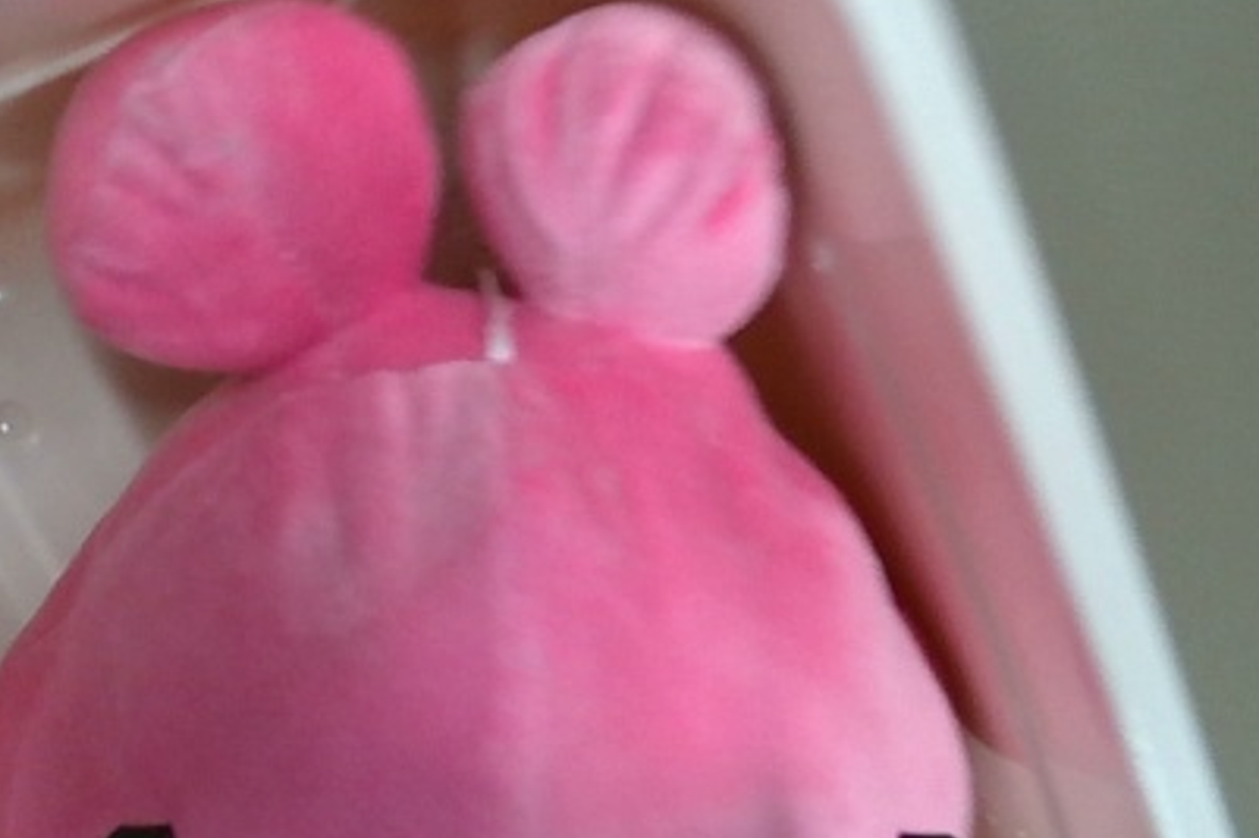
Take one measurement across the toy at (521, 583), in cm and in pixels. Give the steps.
True span: about 13.6 cm
Opposite edges: (61, 583), (883, 583)
Span in pixels = 883 - 61 = 822 px
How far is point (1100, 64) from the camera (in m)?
0.31
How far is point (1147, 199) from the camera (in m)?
0.32
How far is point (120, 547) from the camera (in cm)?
19.0
